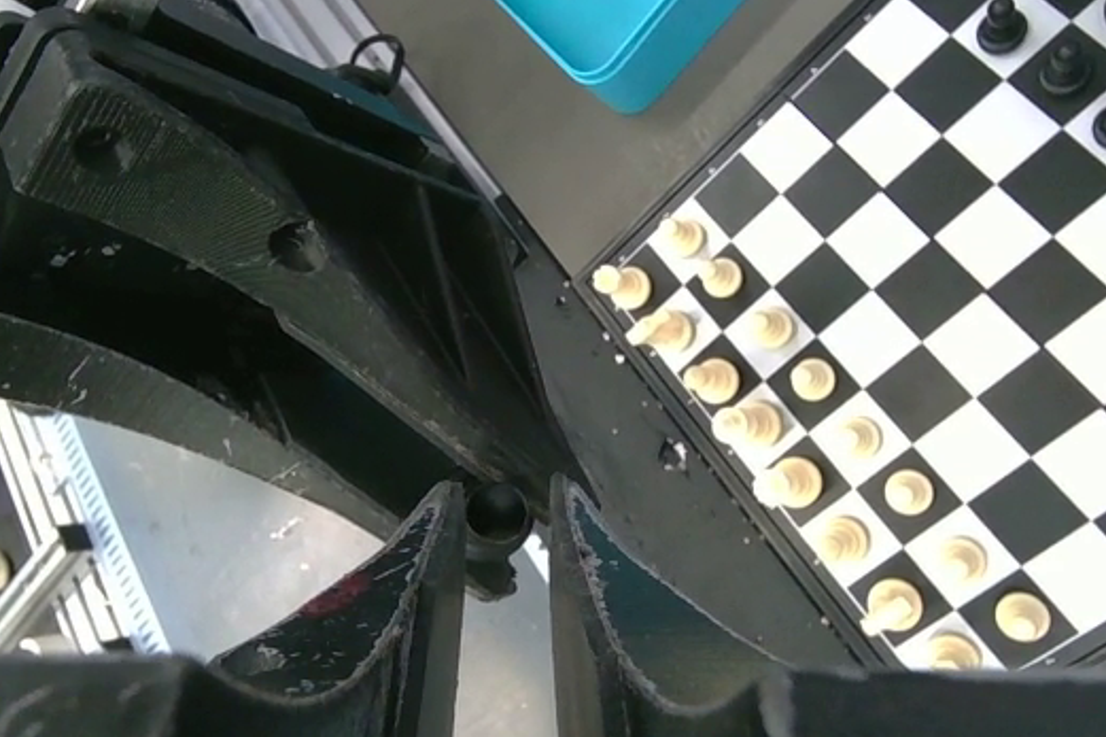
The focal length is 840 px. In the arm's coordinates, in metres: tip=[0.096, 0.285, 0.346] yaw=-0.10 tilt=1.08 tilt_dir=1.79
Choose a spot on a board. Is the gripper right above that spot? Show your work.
Board: pixel (992, 272)
Going straight down, the gripper lands at: (824, 484)
Gap right in the picture ~ 0.079 m
Gap up in the picture ~ 0.099 m
Picture right, in the arm's axes = (cos(yaw), sin(yaw)) = (cos(-0.10), sin(-0.10)) = (0.995, -0.100)
Picture up, in the arm's axes = (-sin(yaw), cos(yaw)) = (0.100, 0.995)
Move = gap right * picture right + gap up * picture up = 0.079 * (0.995, -0.100) + 0.099 * (0.100, 0.995) = (0.089, 0.091) m
New position = tip + move = (0.096, 0.285) + (0.089, 0.091) = (0.185, 0.376) m
Distance to move = sqrt(0.089**2 + 0.091**2) = 0.127 m
Lined up (within 0.02 m)? 0.127 >= 0.02, so no
